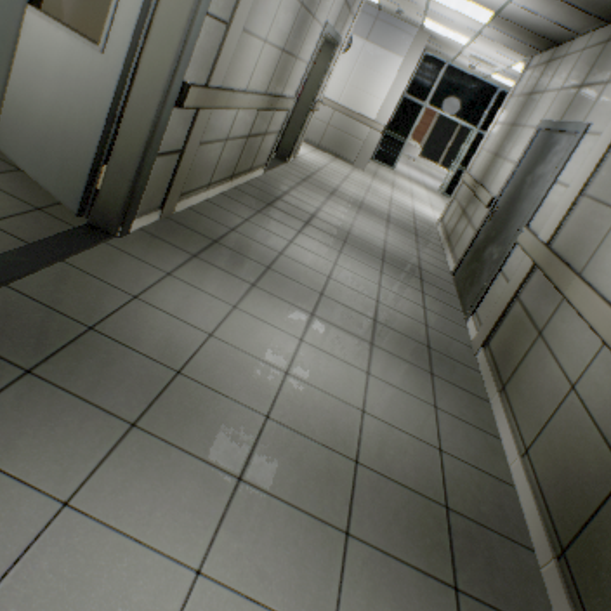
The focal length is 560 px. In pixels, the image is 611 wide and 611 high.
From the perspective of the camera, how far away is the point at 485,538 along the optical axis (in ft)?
8.99

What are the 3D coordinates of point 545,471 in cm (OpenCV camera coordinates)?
(132, 90, 310)

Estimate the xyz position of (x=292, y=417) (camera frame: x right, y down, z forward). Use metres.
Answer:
(-0.07, 0.58, 2.92)

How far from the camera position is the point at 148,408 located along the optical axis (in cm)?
249

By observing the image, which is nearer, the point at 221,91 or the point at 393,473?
the point at 393,473

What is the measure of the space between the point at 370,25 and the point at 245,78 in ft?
27.7

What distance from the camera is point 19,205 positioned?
3.67 meters

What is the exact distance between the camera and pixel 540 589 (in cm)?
259

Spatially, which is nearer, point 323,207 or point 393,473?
point 393,473

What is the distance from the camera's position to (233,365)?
122 inches

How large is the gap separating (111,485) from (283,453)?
0.84 metres

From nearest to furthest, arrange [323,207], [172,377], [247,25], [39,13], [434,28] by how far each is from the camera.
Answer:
[172,377] → [39,13] → [247,25] → [323,207] → [434,28]

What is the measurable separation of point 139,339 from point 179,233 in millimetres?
1742

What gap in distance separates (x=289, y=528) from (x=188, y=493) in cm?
42

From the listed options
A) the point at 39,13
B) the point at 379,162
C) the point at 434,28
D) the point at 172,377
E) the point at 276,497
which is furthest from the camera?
the point at 379,162

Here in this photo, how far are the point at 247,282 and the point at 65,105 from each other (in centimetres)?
178

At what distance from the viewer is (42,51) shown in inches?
152

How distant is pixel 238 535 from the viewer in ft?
6.89

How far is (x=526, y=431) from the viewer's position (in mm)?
3515

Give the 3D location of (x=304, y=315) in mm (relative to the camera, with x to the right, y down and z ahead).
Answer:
(-9, 63, 4145)

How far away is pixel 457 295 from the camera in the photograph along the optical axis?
260 inches

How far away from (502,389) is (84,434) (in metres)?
3.05

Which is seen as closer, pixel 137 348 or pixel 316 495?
pixel 316 495
